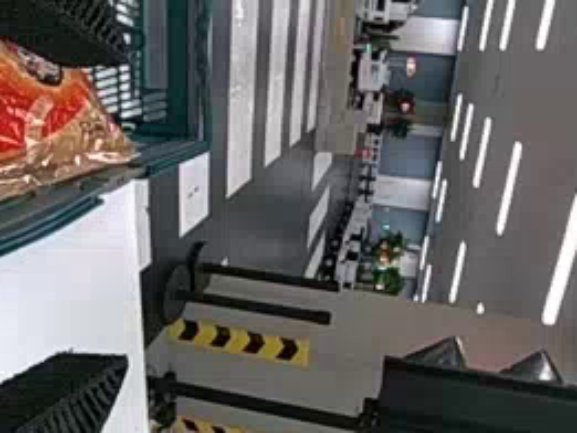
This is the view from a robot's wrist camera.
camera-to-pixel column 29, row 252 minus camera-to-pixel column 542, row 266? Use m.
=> -4.07
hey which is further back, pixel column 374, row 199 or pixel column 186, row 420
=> pixel column 374, row 199
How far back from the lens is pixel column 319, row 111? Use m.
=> 6.57
